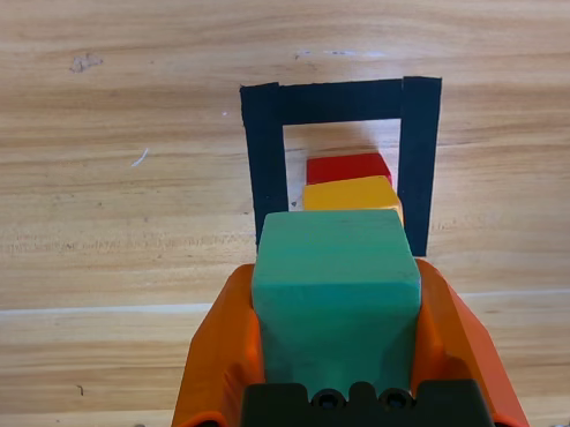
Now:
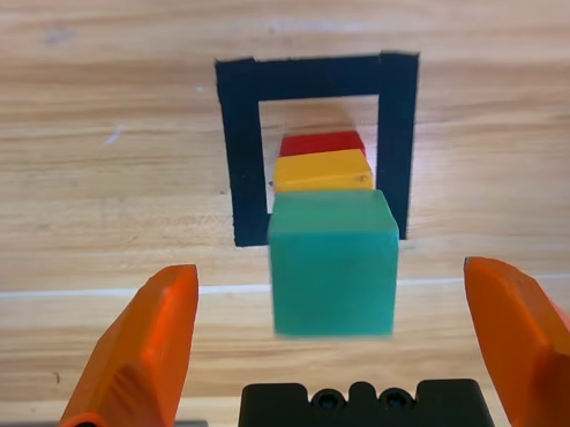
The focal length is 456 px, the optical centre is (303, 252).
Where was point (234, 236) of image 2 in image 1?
[256, 254]
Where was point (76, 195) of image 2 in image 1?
[102, 216]
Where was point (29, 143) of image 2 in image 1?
[56, 167]
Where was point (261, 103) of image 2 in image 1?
[285, 127]
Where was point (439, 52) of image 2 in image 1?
[460, 77]
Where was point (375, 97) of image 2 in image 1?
[397, 121]
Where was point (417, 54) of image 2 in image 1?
[439, 80]
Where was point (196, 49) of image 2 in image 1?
[222, 75]
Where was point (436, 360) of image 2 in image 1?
hidden
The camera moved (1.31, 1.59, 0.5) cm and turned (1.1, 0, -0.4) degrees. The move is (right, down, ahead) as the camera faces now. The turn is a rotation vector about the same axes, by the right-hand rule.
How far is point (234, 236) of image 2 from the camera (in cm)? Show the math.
In image 1: (256, 254)
Lens distortion: small
Corrected for the turn = (256, 254) rotated by (-1.1, 0, 0.4) degrees = (256, 262)
Parallax in y = 262 - 236 = 26 px
Pixels from centre = 262 - 252 = 10 px
Depth = (focal length * move down - pixels from centre * move ahead) / parallax = (456 * 1.59 - 10 * 0.5) / 26 = (725.04 - 5) / 26 = 720.04 / 26 = 27.7 cm
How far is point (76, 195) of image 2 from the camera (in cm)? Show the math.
In image 1: (102, 216)
Lens distortion: small
Corrected for the turn = (102, 216) rotated by (-1.1, 0, 0.4) degrees = (102, 223)
Parallax in y = 223 - 195 = 28 px
Pixels from centre = 223 - 252 = -29 px
Depth = (focal length * move down - pixels from centre * move ahead) / parallax = (456 * 1.59 - (-29) * 0.5) / 28 = (725.04 - (-14.5)) / 28 = 739.54 / 28 = 26.4 cm
